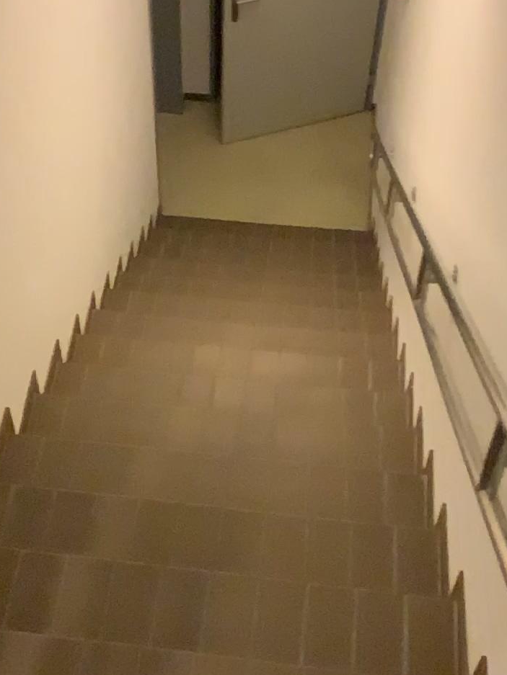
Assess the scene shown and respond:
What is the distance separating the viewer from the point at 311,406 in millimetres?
3563

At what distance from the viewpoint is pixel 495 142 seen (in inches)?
102

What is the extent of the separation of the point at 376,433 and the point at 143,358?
0.92m

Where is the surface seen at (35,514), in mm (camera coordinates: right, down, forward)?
(-528, 430, 2746)

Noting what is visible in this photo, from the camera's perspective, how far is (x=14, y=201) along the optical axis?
3.07 m

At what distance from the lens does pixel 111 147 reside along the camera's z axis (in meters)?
4.64

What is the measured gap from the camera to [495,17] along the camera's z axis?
282 centimetres

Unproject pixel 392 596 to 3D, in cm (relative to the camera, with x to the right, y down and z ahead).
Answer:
(31, 58, 257)

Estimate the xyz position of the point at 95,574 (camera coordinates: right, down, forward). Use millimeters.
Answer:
(-354, 530, 2534)

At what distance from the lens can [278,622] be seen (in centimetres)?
240

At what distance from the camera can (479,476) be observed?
231cm

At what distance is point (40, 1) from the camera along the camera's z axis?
10.5ft

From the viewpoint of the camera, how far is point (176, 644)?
228 centimetres

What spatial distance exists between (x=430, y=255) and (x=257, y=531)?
1020 millimetres
